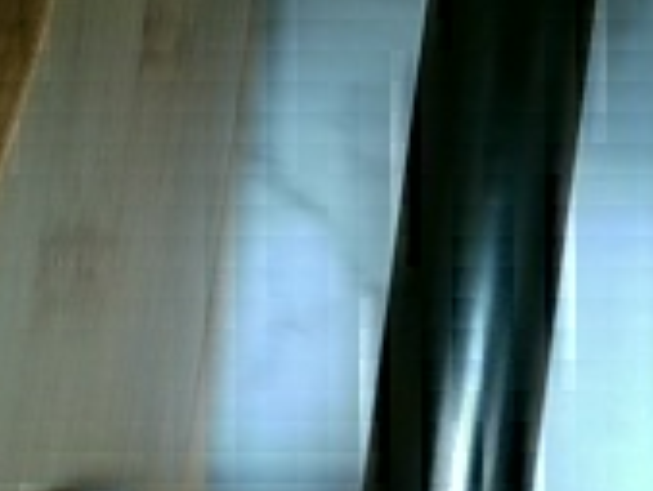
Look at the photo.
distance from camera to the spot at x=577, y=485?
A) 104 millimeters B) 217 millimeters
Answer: B)
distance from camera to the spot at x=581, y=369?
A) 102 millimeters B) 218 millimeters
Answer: B)
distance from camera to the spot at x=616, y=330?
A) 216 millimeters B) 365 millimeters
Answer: A)
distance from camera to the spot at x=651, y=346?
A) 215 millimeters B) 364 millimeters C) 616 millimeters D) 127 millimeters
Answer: A)
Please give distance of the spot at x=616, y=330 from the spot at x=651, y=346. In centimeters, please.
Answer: 0.7 centimeters
